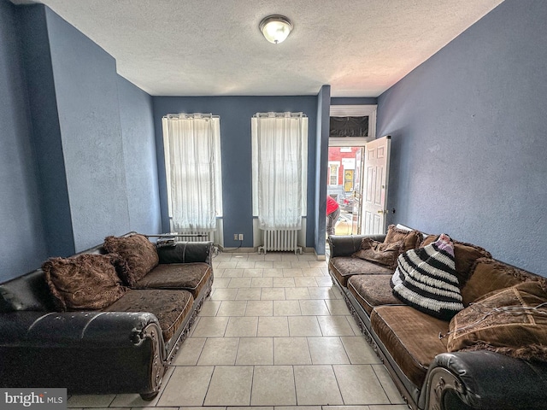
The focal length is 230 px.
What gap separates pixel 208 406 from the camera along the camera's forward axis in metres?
1.42

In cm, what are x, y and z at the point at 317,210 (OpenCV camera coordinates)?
(73, 9, 378)

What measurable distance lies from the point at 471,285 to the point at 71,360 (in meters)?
2.61

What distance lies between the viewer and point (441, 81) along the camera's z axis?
7.84 ft

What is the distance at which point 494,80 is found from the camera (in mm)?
1802

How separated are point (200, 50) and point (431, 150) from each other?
2.74m

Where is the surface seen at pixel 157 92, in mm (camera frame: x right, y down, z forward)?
(-1873, -1818, 3707)

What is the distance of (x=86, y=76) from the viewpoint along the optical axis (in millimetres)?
2176

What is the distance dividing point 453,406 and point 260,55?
3.09 m

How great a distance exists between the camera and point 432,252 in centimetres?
186

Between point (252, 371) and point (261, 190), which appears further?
point (261, 190)

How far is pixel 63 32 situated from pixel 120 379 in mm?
2687

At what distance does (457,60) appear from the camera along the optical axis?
7.11ft

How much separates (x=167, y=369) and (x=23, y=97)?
2.35 meters

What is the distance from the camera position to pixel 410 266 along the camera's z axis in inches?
75.6

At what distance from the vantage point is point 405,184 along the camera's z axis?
10.1 feet

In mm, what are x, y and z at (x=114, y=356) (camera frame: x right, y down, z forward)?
(-917, 873, 1319)

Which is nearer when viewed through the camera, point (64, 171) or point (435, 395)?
point (435, 395)

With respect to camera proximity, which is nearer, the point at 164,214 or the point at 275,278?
the point at 275,278

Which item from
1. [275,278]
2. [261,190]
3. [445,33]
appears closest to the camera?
[445,33]

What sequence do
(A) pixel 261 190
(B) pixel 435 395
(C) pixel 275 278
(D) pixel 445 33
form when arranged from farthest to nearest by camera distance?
(A) pixel 261 190 > (C) pixel 275 278 > (D) pixel 445 33 > (B) pixel 435 395

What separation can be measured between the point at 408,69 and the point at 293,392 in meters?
3.64

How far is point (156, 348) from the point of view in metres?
1.40
